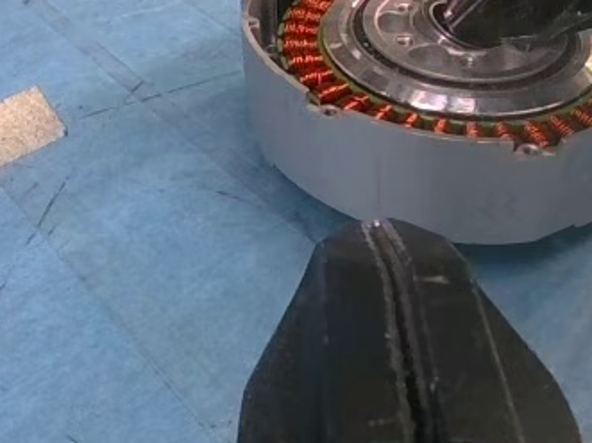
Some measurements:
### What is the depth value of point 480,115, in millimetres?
130 mm

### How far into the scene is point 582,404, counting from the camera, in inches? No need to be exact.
5 in

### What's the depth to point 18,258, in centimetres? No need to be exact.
14 cm

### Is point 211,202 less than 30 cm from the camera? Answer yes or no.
yes

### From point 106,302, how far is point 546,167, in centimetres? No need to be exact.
8 cm

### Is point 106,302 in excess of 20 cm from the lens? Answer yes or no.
no

